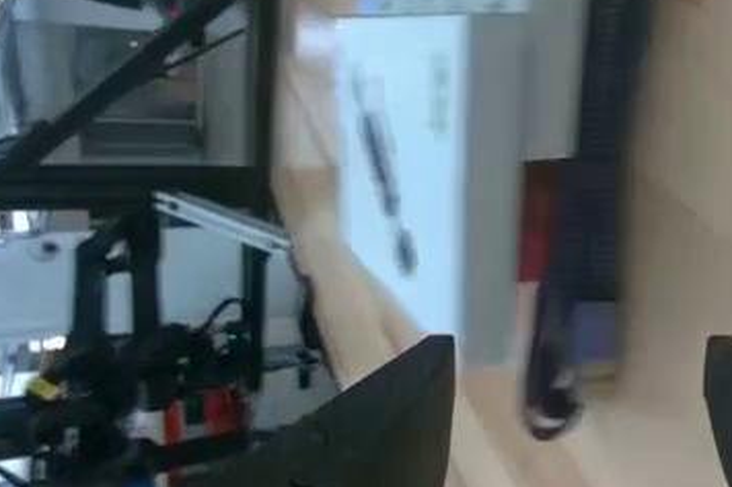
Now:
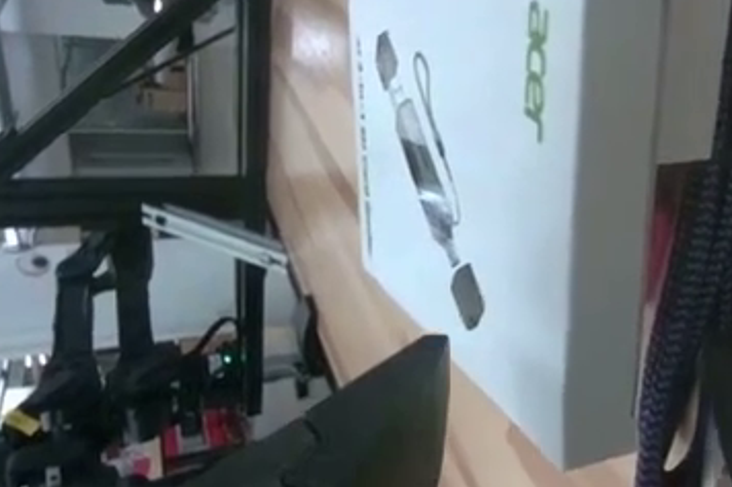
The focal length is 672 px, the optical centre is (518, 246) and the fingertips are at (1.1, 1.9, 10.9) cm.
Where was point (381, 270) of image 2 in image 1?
[354, 237]
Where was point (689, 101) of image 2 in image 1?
[548, 120]
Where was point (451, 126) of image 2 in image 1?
[399, 131]
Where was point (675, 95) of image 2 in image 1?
[537, 115]
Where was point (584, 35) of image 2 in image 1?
[466, 77]
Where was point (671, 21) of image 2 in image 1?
[530, 67]
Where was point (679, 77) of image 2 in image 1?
[539, 103]
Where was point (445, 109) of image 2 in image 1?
[393, 116]
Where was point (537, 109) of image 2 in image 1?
[443, 124]
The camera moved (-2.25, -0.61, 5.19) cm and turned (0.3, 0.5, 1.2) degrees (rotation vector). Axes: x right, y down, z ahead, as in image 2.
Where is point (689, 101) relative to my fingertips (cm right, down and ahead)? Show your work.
Same point in image 1: (548, 120)
Lens distortion: small
With the camera's turn undone = (548, 120) rotated by (-0.3, -0.5, -1.2) degrees = (539, 123)
Parallax in x = 539 - 689 = -150 px
Pixels from centre = 539 - 518 = 21 px
Depth = (focal length * move right - pixels from centre * move ahead) / parallax = (672 * (-2.25) - 21 * 5.19) / (-150) = (-1512 - 108.99) / (-150) = -1620.99 / (-150) = 10.8 cm
Right of the camera = (x - centre x) * depth / focal length = (689 - 518) * 10.8 / 672 = 2.7 cm
Down from the camera = (y - centre y) * depth / focal length = (101 - 246) * 10.8 / 672 = -2.3 cm
Offset = (right, down, depth) - fingertips = (2.7, -2.3, 10.8) - (1.1, 1.9, 10.9) = (1.6, -4.2, -0.1) cm
Between the fingers? no
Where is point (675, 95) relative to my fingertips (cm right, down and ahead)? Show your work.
Same point in image 1: (537, 115)
Lens distortion: small
With the camera's turn undone = (537, 115) rotated by (-0.3, -0.5, -1.2) degrees = (528, 118)
Parallax in x = 528 - 675 = -147 px
Pixels from centre = 528 - 518 = 10 px
Depth = (focal length * move right - pixels from centre * move ahead) / parallax = (672 * (-2.25) - 10 * 5.19) / (-147) = (-1512 - 51.9) / (-147) = -1563.9 / (-147) = 10.6 cm
Right of the camera = (x - centre x) * depth / focal length = (675 - 518) * 10.6 / 672 = 2.5 cm
Down from the camera = (y - centre y) * depth / focal length = (95 - 246) * 10.6 / 672 = -2.4 cm
Offset = (right, down, depth) - fingertips = (2.5, -2.4, 10.6) - (1.1, 1.9, 10.9) = (1.4, -4.3, -0.3) cm
Between the fingers? no
